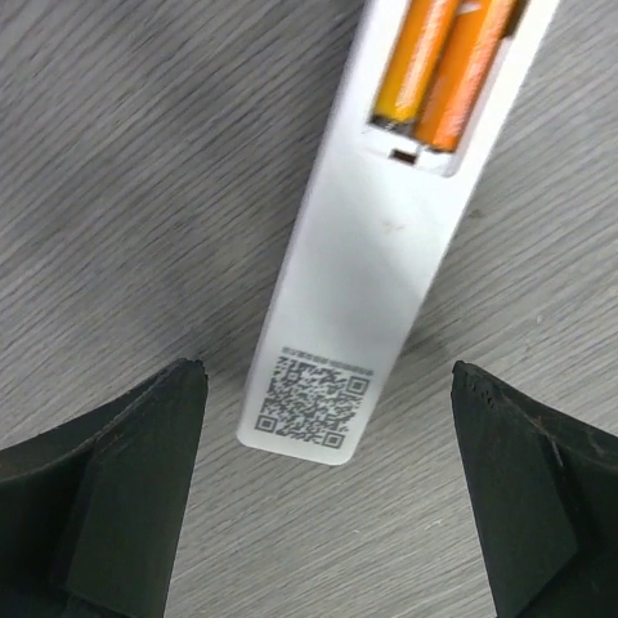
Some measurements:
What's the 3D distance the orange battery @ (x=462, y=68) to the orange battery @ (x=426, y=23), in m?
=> 0.011
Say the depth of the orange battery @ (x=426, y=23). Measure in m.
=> 0.099
